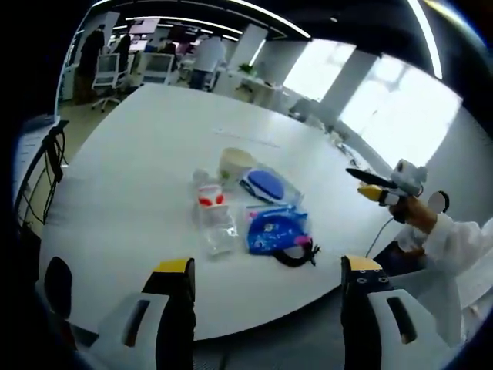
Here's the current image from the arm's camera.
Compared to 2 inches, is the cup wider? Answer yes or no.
Yes
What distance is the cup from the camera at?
13.7 inches
